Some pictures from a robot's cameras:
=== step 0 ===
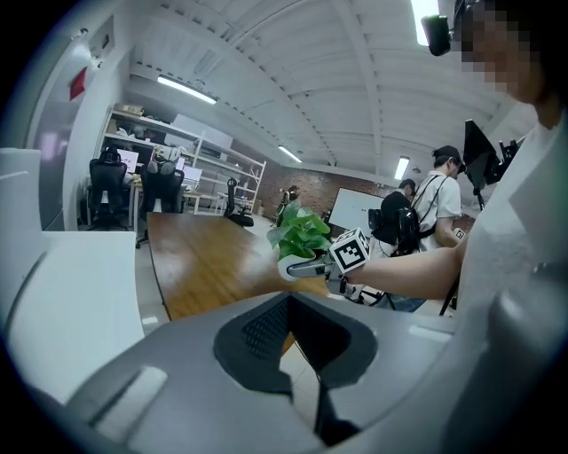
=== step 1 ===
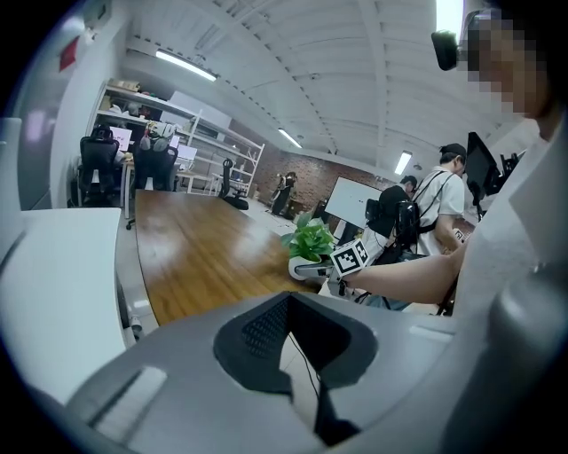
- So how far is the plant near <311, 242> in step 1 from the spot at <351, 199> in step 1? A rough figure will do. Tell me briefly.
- Roughly 2.8 metres in a straight line.
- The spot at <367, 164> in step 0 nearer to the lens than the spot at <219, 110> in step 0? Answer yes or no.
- no
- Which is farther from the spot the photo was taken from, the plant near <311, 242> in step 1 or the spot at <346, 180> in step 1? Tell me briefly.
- Looks like the spot at <346, 180> in step 1.
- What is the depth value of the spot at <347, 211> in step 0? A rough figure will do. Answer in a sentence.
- I'd estimate 2.9 metres.
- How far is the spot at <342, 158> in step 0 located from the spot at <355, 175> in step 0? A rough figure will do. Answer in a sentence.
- It's about 0.7 metres.
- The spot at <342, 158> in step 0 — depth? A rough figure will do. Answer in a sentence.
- It's 3.9 metres away.
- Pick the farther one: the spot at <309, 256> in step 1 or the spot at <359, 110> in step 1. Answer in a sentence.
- The spot at <359, 110> in step 1 lies farther out.
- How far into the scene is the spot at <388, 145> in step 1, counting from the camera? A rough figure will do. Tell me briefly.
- Maybe 2.5 metres.
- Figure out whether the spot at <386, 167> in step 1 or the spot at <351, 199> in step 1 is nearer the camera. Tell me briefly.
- Looks like the spot at <351, 199> in step 1.
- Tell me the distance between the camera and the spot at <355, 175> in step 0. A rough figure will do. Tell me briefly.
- Roughly 3.9 metres.
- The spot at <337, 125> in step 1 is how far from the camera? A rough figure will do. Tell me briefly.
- Roughly 2.8 metres from the viewpoint.
